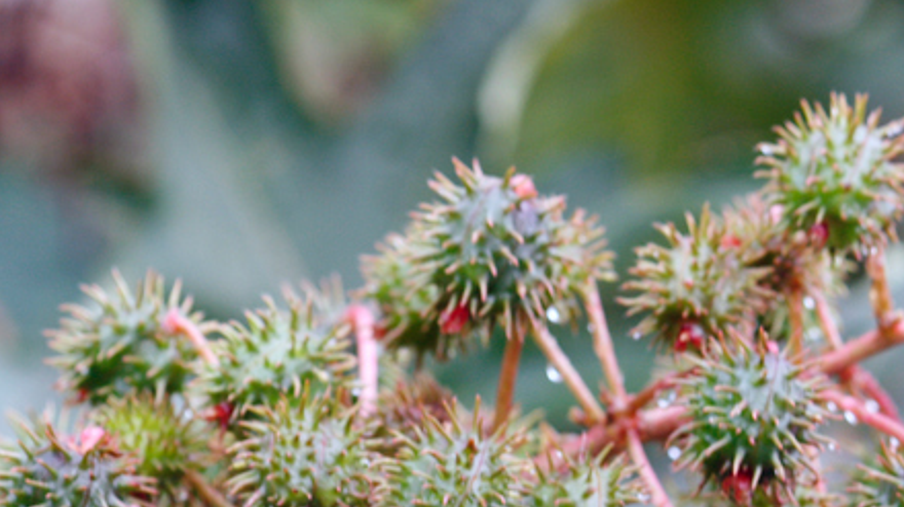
| the spiny seed pod at (502, 253) grip opening | 27 mm. |
| distance camera to the spiny seed pod at (502, 253) | 203 mm. |
